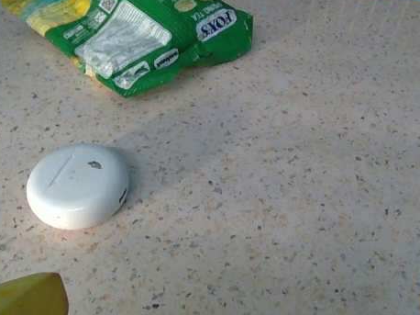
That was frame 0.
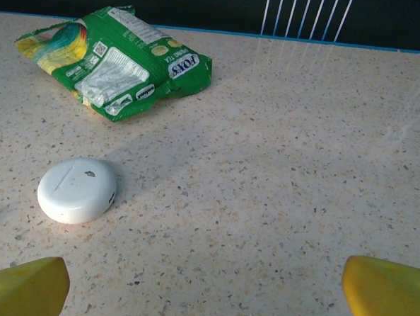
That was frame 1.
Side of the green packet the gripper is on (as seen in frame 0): right
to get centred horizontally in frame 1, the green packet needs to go right.
